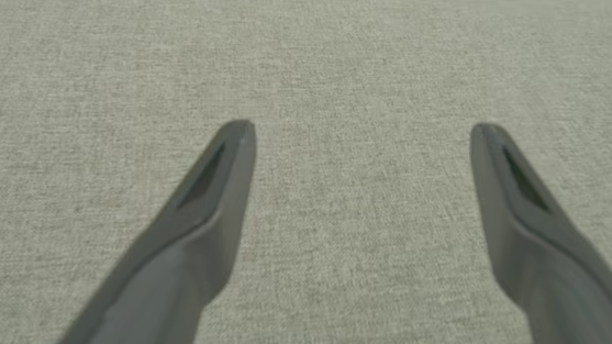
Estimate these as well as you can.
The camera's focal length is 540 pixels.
1. The spot at pixel (207, 185) nearer to the lens than the spot at pixel (241, 343)? (Y/N)
Y
2. Could you check if the spot at pixel (365, 322) is closer to the camera than 30 cm? (Y/N)
Y
3. Camera distance of the spot at pixel (605, 240)?
19.2 cm
4. Report the depth value at the spot at pixel (25, 154).
20.1 cm
5. Estimate the camera's range to the spot at pixel (364, 65).
25.8 cm
